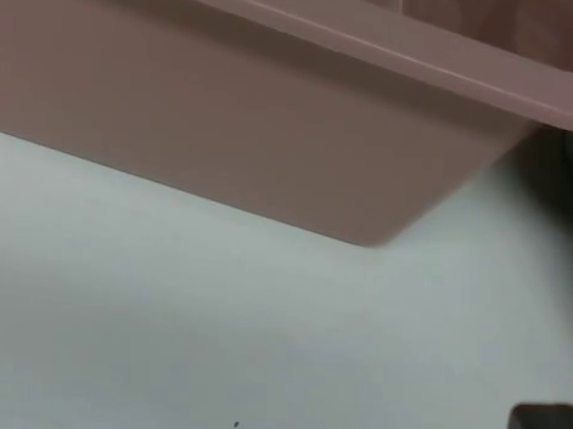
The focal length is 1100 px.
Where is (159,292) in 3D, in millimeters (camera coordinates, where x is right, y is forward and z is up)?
(-31, 264, -19)

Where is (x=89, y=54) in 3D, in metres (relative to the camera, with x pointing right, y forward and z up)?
(-0.043, 0.240, 0.035)

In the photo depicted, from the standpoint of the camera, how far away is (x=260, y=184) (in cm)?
27.7

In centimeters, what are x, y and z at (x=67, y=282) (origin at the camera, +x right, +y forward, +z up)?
(-5.2, 25.7, -1.6)

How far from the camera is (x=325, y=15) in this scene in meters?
0.207

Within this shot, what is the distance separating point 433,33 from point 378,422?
0.319 feet

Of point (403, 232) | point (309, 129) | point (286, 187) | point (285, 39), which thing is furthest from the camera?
point (403, 232)

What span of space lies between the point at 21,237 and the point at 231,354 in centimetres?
5.7

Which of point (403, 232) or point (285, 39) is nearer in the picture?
point (285, 39)

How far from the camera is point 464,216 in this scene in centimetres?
32.2

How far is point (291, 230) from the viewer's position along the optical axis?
29.3cm

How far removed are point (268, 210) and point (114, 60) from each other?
6.7cm

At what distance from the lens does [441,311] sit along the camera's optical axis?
293 millimetres

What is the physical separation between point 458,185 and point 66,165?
9.9 centimetres

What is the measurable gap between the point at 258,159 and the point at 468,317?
0.075 m

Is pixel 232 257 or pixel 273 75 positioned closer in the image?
pixel 273 75

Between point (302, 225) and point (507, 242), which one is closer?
point (302, 225)

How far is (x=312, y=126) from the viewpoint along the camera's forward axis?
0.250 meters

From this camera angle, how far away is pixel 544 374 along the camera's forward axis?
0.291 metres

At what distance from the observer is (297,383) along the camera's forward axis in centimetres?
26.2

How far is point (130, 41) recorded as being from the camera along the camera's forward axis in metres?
0.233

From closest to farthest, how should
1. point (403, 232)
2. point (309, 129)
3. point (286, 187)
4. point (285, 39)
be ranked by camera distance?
point (285, 39) → point (309, 129) → point (286, 187) → point (403, 232)

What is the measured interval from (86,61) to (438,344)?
11.6 centimetres
